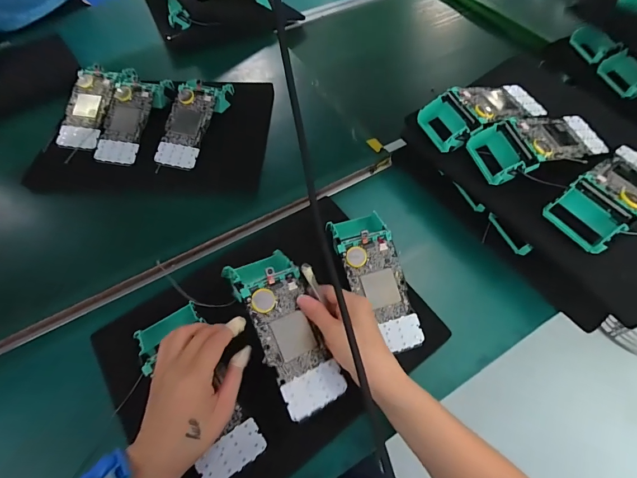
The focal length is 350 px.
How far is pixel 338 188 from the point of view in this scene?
529 mm

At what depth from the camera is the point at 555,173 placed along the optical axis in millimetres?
433

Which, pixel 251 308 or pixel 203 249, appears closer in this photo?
pixel 251 308

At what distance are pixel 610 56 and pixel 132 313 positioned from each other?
0.78m

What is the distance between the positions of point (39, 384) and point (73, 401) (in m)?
0.07

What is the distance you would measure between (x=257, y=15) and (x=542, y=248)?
73.4 centimetres

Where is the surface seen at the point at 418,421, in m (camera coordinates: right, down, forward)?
(0.091, 0.166, 0.327)

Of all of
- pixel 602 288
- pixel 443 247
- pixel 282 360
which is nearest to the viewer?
pixel 282 360

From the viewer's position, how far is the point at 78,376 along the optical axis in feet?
1.63

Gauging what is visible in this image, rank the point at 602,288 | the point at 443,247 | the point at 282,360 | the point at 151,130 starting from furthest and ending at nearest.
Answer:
the point at 151,130, the point at 443,247, the point at 602,288, the point at 282,360

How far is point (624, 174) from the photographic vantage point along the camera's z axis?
16.02 inches

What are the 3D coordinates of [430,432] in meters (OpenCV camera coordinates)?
(0.101, 0.175, 0.325)

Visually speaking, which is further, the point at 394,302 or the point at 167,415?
the point at 394,302

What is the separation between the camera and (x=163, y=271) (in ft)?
1.50

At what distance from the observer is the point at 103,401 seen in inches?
21.31

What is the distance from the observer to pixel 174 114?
544 mm

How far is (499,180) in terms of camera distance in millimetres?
422

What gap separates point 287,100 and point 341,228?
0.994 feet

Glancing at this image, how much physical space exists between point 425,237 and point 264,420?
12.51 inches

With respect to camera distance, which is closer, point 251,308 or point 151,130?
point 251,308

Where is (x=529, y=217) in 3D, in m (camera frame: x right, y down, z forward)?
(0.267, -0.028, 0.444)

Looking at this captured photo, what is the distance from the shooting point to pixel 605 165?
1.363 ft

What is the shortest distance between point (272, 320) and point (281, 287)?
0.120 ft
